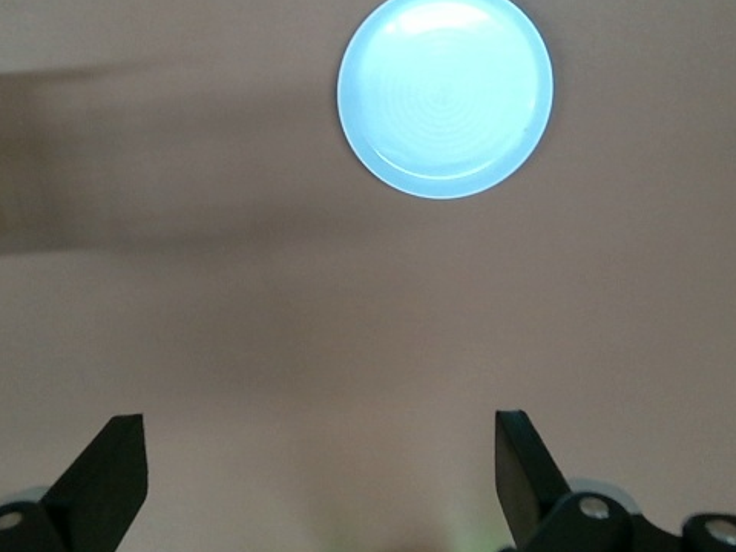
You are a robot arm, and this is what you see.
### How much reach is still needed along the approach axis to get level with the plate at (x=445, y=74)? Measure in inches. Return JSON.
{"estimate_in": 14.8}

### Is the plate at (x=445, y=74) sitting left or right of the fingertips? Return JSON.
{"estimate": "right"}

